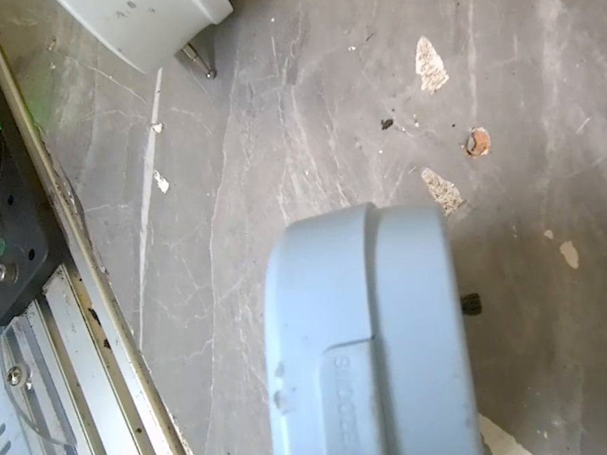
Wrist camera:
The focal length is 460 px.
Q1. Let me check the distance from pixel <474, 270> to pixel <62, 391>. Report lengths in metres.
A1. 0.236

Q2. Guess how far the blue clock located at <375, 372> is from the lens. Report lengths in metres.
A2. 0.080

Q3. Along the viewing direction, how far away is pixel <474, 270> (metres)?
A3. 0.161

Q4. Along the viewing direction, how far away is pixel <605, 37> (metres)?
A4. 0.146

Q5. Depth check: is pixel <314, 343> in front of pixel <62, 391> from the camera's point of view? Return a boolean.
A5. True

